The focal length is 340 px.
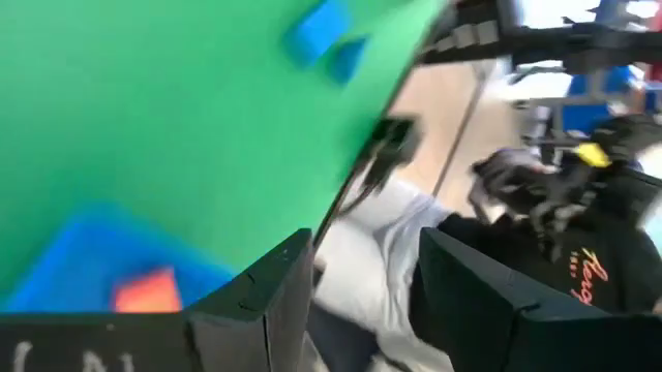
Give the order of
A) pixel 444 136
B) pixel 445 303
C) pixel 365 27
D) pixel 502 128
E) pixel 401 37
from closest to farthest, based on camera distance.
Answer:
pixel 445 303 → pixel 365 27 → pixel 401 37 → pixel 444 136 → pixel 502 128

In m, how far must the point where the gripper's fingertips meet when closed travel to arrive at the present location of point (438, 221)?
0.587

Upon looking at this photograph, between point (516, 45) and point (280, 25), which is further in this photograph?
point (516, 45)

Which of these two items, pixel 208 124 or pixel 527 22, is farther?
pixel 527 22

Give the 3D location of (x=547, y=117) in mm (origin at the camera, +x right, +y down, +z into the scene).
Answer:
(2178, -733, 3376)

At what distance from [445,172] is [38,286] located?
8.023 feet

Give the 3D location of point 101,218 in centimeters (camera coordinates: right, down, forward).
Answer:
(-13.1, 1.7, 18.7)

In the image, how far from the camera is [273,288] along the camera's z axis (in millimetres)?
68

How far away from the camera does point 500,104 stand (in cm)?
303.6

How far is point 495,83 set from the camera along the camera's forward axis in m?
2.899

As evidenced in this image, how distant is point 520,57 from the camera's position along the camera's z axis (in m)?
0.644

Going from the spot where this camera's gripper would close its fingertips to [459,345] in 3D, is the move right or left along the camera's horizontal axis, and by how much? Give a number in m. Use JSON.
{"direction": "right", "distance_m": 0.020}

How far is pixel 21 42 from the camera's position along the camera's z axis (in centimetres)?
15.5

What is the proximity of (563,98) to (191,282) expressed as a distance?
3801 mm

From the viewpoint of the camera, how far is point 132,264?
20.2 centimetres

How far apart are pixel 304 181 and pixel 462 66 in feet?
8.052

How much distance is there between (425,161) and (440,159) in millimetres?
203

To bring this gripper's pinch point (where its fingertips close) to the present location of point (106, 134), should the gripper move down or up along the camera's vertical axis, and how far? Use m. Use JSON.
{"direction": "up", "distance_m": 0.049}

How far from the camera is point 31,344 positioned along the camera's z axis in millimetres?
35

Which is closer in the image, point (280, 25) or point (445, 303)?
point (445, 303)

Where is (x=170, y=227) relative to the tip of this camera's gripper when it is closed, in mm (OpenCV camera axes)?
(-116, 6, 106)

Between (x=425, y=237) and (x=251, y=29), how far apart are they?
0.688ft

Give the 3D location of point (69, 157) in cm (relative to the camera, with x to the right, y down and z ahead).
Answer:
(-13.8, -1.7, 17.3)

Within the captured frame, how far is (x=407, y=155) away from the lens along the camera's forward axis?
0.330 meters

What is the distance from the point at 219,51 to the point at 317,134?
10.7cm

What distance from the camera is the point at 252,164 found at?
0.256m

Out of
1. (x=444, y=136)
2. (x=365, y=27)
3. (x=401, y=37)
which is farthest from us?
(x=444, y=136)
